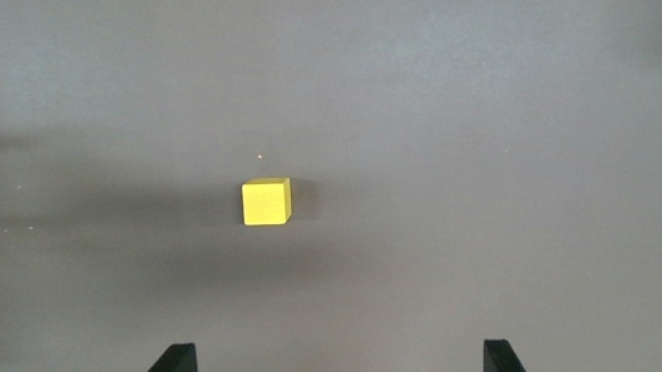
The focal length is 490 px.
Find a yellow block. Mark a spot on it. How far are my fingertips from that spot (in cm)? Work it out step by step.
Where the fingertips would meet: at (341, 350), depth: about 16.4 cm
Yellow block: at (265, 196), depth: about 56.3 cm
Ahead = object depth - fingertip depth = 56.3 - 16.4 = 39.9 cm
Right of the fingertips: about -11.4 cm
Down from the fingertips: about -3.4 cm
Distance = sqrt(ahead^2 + right^2 + down^2) = sqrt(39.9^2 + (-11.4)^2 + (-3.4)^2) = 41.6 cm
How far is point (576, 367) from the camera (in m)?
0.657
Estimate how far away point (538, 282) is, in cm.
63.9
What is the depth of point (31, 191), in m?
0.619
